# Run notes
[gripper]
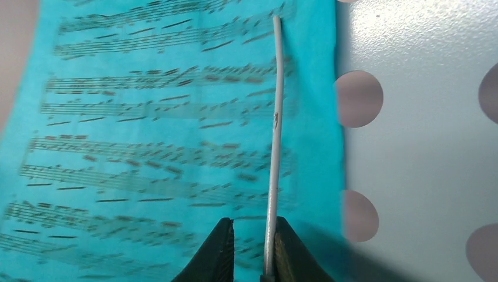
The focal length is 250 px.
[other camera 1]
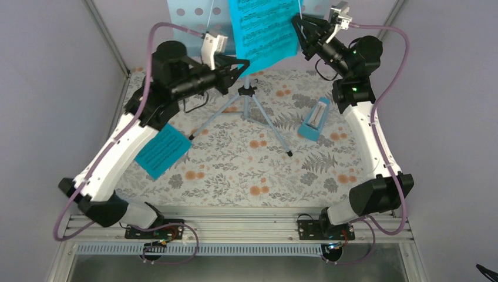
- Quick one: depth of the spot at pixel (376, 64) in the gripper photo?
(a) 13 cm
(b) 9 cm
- (b)
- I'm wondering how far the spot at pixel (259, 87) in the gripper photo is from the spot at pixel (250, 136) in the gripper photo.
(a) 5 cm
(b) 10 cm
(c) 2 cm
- (c)
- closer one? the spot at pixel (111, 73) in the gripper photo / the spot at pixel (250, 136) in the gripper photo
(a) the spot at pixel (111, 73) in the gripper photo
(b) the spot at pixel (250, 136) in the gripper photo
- (b)
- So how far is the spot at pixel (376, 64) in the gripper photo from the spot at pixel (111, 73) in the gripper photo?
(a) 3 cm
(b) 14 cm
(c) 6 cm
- (b)
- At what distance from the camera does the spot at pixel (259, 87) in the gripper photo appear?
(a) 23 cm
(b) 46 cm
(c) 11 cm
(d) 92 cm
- (c)
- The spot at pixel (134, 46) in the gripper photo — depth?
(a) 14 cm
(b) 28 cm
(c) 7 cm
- (a)
